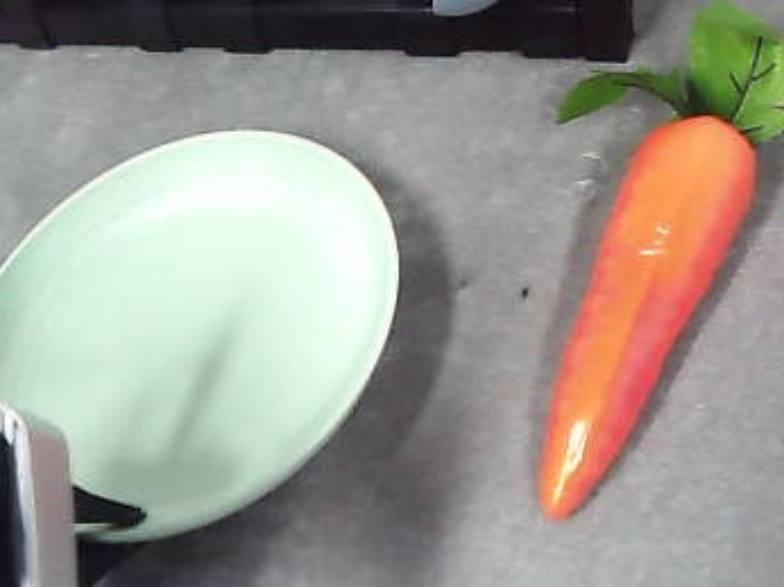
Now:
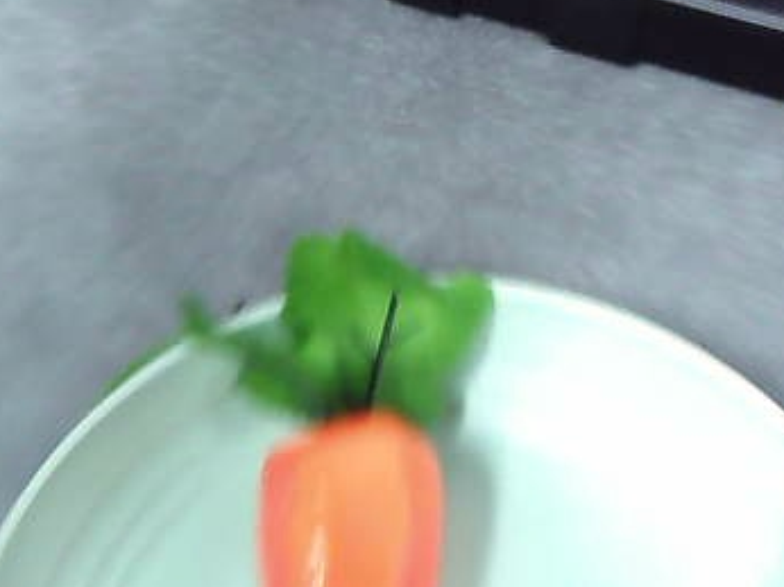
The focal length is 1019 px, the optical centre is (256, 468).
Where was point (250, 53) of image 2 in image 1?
[74, 103]
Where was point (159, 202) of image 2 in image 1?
[36, 194]
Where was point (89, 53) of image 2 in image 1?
out of view
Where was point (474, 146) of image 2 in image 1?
[193, 120]
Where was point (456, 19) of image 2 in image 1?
[178, 57]
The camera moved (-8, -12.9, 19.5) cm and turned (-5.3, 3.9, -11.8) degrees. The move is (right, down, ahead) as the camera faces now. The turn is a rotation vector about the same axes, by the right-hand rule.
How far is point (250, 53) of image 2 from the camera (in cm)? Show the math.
In image 1: (74, 103)
Lens distortion: small
Corrected for the turn = (74, 103) rotated by (5.3, -3.9, 11.8) degrees = (86, -51)
Shift in x = 86 − 250 = -164 px
Pixels from centre = 86 − 256 = -170 px
Depth = (focal length × move right − pixels from centre × move ahead) ÷ shift = (1019 × (-8) − (-170) × 19.5) ÷ (-164) = (-8152 − (-3315)) ÷ (-164) = -4837 ÷ (-164) = 29.5 cm
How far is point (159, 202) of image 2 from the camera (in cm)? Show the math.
In image 1: (36, 194)
Lens distortion: small
Corrected for the turn = (36, 194) rotated by (5.3, -3.9, 11.8) degrees = (28, 36)
Shift in y = 36 − 202 = -166 px
Pixels from centre = 36 − 468 = -432 px
Depth = (focal length × move down − pixels from centre × move ahead) ÷ shift = (1019 × (-12.9) − (-432) × 19.5) ÷ (-166) = (-13145.1 − (-8424)) ÷ (-166) = -4721.1 ÷ (-166) = 28.4 cm
